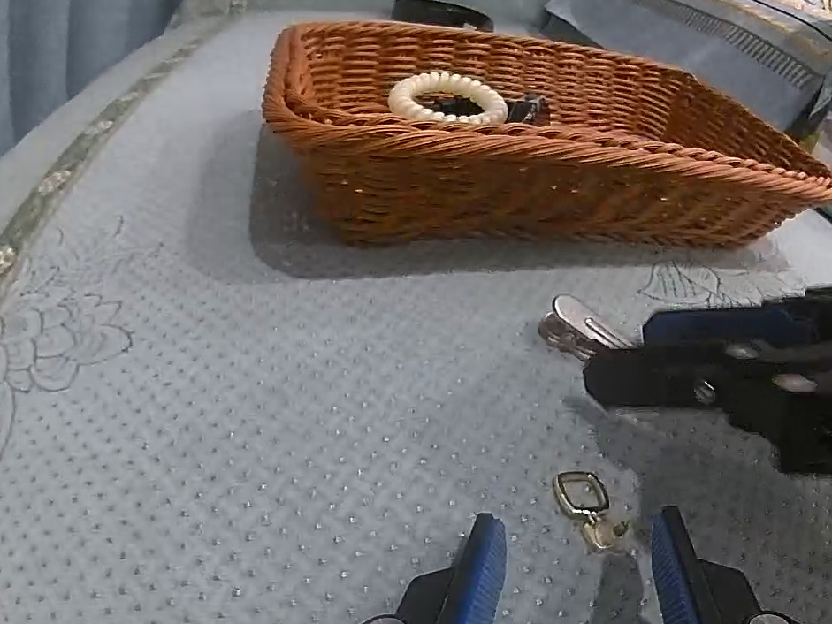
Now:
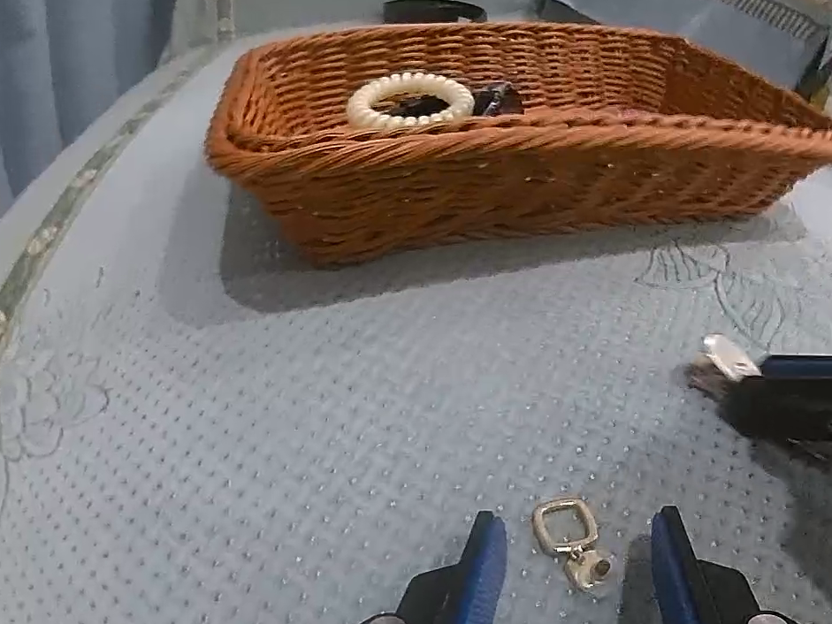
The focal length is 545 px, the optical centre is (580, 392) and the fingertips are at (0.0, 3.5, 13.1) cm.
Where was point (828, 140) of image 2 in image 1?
[819, 185]
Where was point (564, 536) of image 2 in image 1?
[580, 504]
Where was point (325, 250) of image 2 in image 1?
[357, 227]
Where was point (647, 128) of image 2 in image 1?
[667, 155]
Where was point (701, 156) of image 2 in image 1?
[708, 186]
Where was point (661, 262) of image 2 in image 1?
[661, 278]
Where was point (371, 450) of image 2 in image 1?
[402, 414]
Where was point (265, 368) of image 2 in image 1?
[297, 329]
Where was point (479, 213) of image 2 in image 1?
[503, 213]
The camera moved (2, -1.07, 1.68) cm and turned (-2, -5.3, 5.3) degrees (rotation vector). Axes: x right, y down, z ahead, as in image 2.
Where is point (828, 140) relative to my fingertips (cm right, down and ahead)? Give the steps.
In image 1: (819, 185)
Lens distortion: too large to triangulate
Depth ≈ 21.7 cm
Right of the camera ≈ 11.6 cm
Down from the camera ≈ -11.8 cm
Offset = (right, down, depth) - fingertips = (11.6, -11.8, 21.7) - (0.0, 3.5, 13.1) = (11.6, -15.3, 8.6) cm
Between the fingers? no
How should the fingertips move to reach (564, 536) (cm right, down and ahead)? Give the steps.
In image 1: (580, 504)
Lens distortion: small
Corrected for the turn = (580, 504) rotated by (2, 5.3, -5.3) degrees = (640, 482)
Shift in x = 640 - 564 = 76 px
Pixels from centre = 640 - 580 = 60 px
Depth = (focal length * move right - pixels from centre * move ahead) / shift = (545 * 2 - 60 * 1.68) / 76 = (1090 - 100.8) / 76 = 989.2 / 76 = 13.0 cm
Right of the camera = (x - centre x) * depth / focal length = (564 - 580) * 13.0 / 545 = -0.4 cm
Down from the camera = (y - centre y) * depth / focal length = (536 - 392) * 13.0 / 545 = 3.4 cm
Offset = (right, down, depth) - fingertips = (-0.4, 3.4, 13.0) - (0.0, 3.5, 13.1) = (-0.4, -0.1, -0.1) cm
Between the fingers? yes
